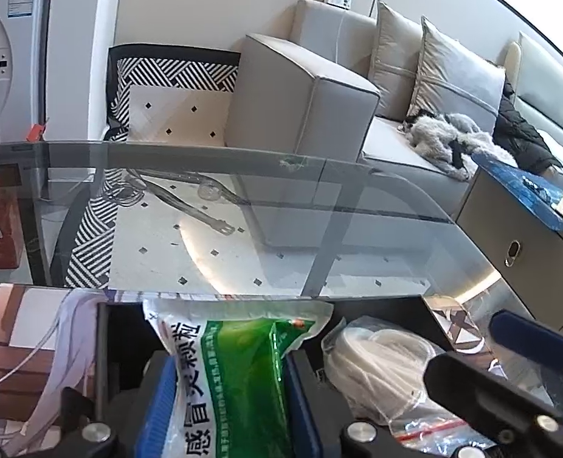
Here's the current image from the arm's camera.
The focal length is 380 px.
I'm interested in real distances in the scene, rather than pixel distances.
The vector from the point at (115, 98) to the point at (33, 203) has a length of 3.9 feet.
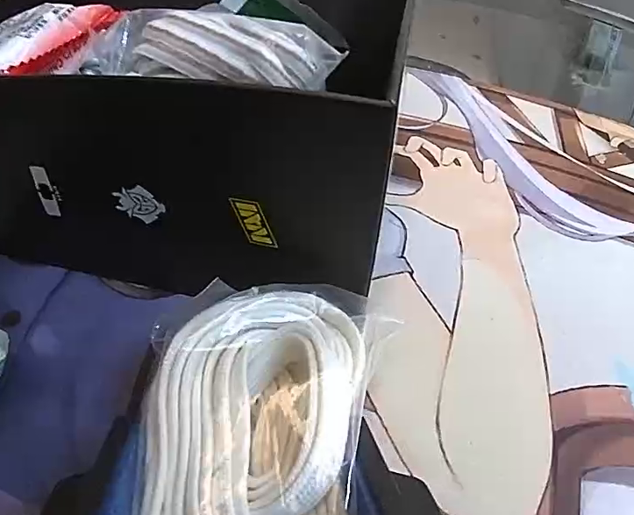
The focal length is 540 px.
The vector from the point at (321, 139) to the point at (211, 398) has a length of 0.2 feet.
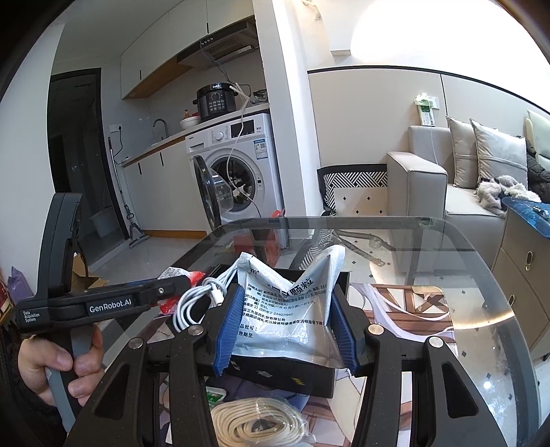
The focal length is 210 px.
The vector from the point at (265, 320) to the point at (382, 134) has a length of 5.2 feet.
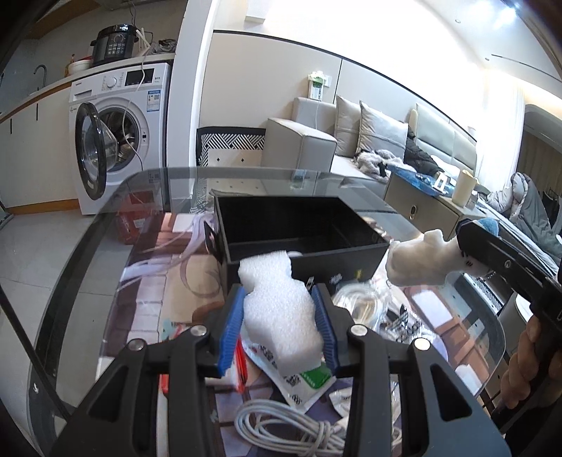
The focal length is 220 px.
The vector from the point at (152, 204) to the point at (188, 268) has a length of 0.6 feet.
